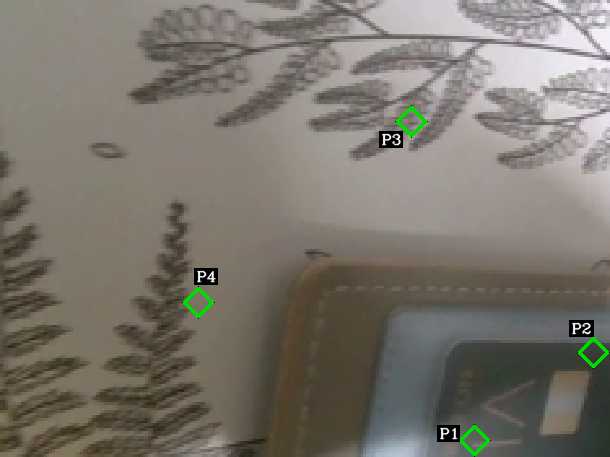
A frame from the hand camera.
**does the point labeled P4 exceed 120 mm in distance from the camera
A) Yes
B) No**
B)

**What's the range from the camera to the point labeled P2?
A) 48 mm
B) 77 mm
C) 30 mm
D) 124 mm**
D)

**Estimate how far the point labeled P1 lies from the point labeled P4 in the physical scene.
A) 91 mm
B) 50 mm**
B)

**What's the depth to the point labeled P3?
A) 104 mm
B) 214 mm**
A)

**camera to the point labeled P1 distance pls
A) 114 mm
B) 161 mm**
A)

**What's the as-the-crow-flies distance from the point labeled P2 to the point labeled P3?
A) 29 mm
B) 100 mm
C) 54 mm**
C)

